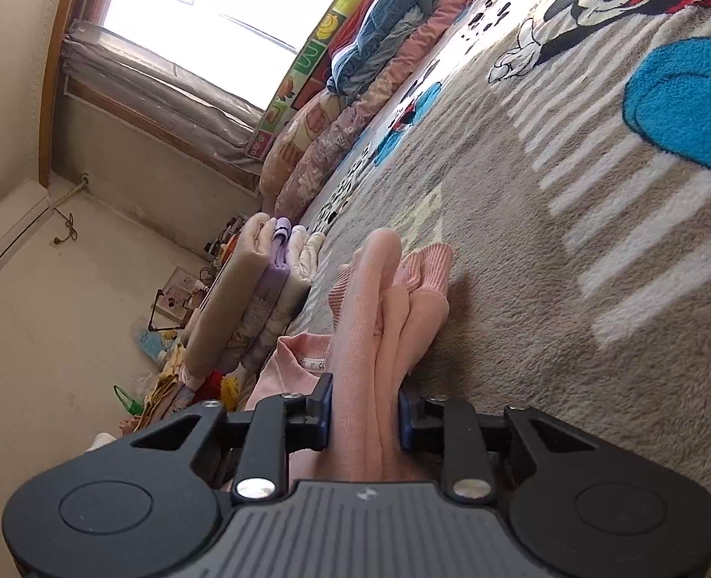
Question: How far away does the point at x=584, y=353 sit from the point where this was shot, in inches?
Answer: Roughly 3.8 in

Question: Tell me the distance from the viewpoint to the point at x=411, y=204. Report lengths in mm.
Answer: Roughly 320 mm

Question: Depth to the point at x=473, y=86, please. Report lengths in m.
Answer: Roughly 0.323 m

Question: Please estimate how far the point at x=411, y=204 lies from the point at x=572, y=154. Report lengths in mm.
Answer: Roughly 185 mm

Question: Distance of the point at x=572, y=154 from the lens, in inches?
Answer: Roughly 5.6 in

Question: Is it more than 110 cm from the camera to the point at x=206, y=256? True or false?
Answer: True

